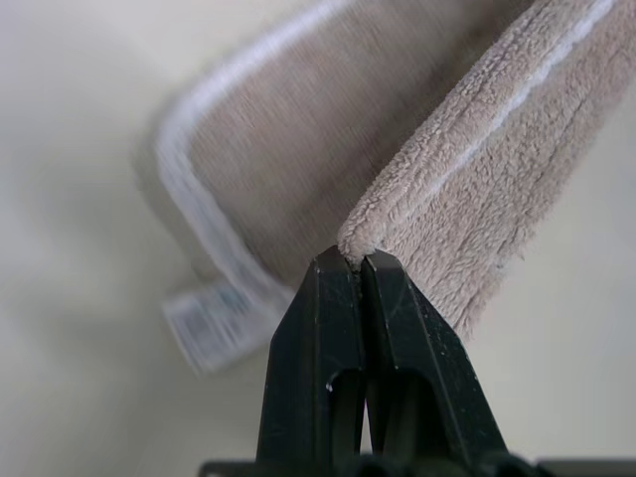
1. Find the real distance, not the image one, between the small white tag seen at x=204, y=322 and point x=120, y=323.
~2.6 cm
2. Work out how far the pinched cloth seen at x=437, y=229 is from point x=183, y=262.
~8.1 cm
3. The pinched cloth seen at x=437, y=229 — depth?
~11.3 cm
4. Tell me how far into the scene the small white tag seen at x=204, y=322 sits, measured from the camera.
~12.6 cm
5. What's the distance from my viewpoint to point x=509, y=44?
~10.4 cm
